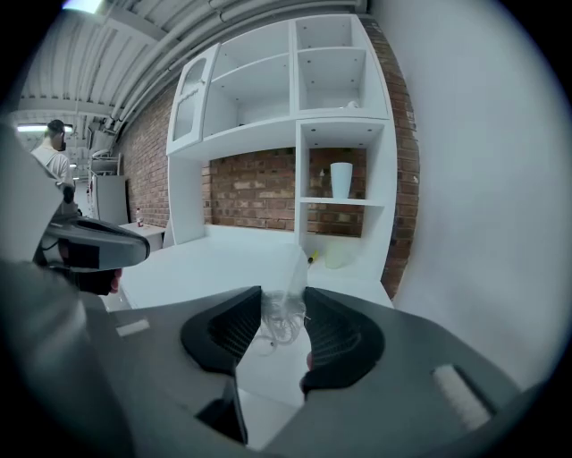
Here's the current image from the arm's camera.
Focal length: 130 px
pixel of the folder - Folder not visible.
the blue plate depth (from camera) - Blue plate not found.
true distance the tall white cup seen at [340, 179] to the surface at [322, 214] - 29.3 cm.
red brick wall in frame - Y.
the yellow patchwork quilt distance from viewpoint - Can't see any yellow patchwork quilt.
